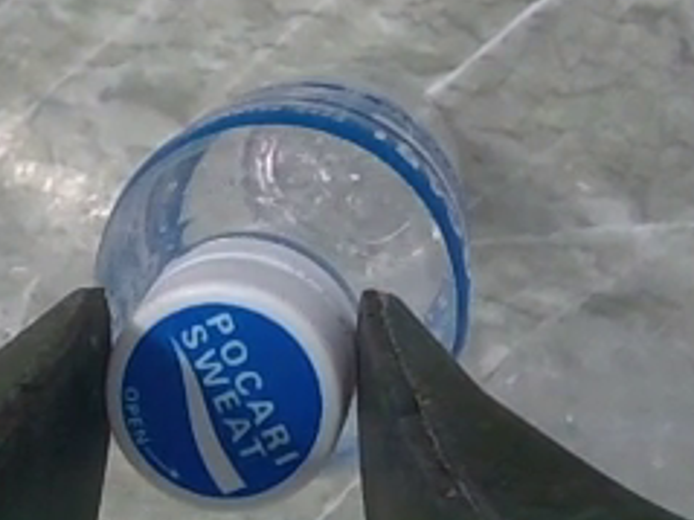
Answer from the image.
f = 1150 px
Input: From this view, does the blue label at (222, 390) appear wider than 1 centimeter? (yes/no)
Output: Yes.
Input: Using the blue label as the anchor, which vertical direction in the image is the bottle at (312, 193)? Answer up or down.
Output: up
